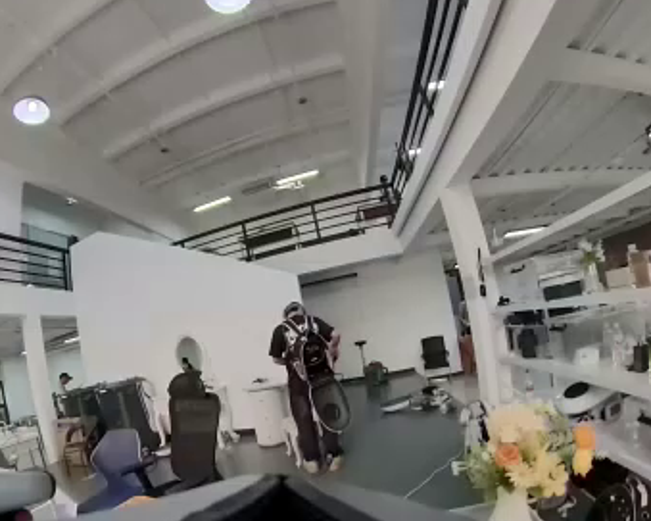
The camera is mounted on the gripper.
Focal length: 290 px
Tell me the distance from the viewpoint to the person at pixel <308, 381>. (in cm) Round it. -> 222 cm
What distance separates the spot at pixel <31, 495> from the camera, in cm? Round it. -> 10 cm
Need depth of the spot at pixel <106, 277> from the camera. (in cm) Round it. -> 366 cm
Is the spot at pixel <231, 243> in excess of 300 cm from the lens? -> yes
